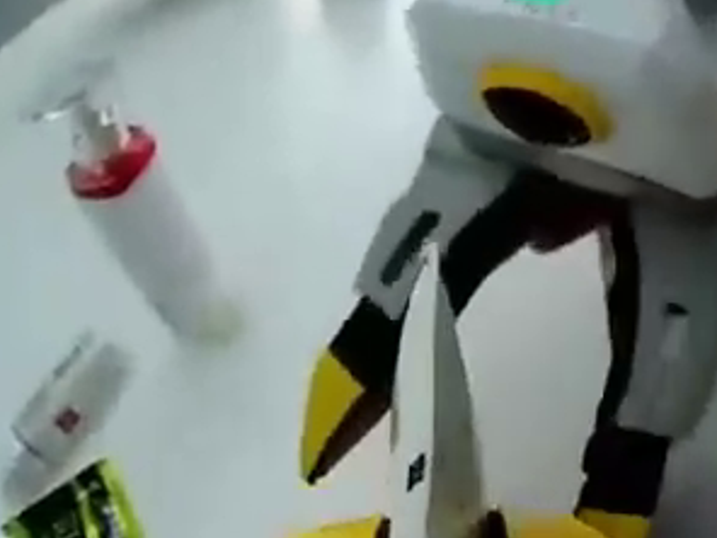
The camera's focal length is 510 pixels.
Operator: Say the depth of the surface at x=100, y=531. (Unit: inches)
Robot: Roughly 8.8in.
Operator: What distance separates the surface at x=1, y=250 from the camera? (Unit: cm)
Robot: Depth: 39.9cm.
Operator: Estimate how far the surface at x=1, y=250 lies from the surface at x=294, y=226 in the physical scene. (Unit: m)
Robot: It's about 0.302m.
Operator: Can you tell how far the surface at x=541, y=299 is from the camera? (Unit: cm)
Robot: Estimated at 27.9cm.
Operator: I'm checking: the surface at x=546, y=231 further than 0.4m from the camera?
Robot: No.
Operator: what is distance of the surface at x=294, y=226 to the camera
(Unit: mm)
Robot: Around 347mm.
